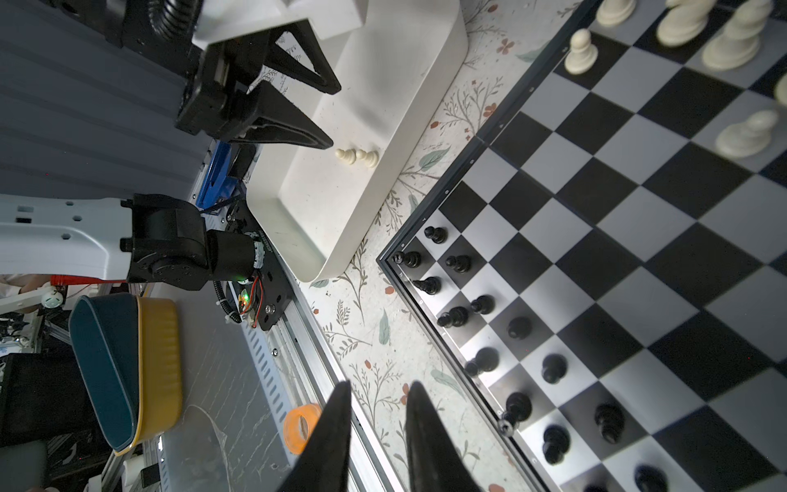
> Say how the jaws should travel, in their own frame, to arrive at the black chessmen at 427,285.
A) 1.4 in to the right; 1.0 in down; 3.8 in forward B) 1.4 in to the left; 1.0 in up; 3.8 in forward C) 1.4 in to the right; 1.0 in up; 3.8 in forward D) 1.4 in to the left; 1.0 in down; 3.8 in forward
A)
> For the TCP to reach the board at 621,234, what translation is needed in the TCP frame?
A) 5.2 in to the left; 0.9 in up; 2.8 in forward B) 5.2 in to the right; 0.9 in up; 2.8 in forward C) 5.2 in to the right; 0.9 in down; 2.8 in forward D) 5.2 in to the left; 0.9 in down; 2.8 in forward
B)
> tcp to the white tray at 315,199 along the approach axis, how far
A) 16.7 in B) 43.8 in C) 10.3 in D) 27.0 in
C)
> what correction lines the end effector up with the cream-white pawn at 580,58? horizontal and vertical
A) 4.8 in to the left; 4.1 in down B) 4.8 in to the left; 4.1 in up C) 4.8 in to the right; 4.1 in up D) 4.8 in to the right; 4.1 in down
C)
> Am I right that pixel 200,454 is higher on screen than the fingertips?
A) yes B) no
B)
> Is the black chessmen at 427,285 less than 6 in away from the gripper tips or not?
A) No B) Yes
B)
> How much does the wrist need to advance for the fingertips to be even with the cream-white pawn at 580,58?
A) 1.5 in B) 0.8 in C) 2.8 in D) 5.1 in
D)
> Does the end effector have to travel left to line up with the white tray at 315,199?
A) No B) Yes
B)
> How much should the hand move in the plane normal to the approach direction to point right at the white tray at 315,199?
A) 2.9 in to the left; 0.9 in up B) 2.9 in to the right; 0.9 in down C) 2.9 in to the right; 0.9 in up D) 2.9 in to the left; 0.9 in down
D)
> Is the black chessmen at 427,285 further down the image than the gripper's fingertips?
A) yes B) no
B)
